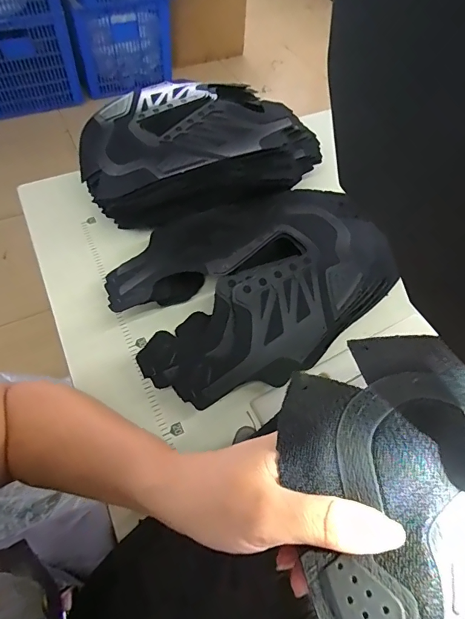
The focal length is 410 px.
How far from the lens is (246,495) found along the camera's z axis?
0.595 ft

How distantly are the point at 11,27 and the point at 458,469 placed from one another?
7.131 feet

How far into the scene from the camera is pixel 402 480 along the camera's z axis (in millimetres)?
186

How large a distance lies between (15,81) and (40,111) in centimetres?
16.3

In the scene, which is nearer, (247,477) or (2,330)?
(247,477)

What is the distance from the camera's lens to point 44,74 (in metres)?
1.823

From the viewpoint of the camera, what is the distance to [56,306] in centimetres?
43.1

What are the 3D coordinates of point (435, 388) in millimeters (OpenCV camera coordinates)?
(102, 39, 206)

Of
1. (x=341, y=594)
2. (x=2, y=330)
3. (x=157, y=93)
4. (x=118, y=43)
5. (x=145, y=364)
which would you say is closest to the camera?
(x=341, y=594)

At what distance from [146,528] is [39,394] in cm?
12.8

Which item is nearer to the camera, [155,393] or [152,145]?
[155,393]

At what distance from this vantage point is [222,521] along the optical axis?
0.596 feet

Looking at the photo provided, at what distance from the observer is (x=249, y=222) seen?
1.537ft

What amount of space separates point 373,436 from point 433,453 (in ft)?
0.086

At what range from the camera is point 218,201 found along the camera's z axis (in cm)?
49.8

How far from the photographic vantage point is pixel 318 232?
464mm

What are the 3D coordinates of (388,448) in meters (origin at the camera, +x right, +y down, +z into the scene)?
(0.073, 0.065, 0.192)

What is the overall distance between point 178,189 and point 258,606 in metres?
0.392

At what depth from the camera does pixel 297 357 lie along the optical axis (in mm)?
392

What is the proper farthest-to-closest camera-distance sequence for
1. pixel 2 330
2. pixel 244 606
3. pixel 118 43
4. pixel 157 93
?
pixel 118 43 > pixel 2 330 > pixel 157 93 > pixel 244 606

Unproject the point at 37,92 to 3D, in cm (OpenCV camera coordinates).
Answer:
(-91.8, -102.8, 186.7)

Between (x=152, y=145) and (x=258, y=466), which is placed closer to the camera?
(x=258, y=466)

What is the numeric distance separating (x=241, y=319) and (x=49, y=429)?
19.5 cm
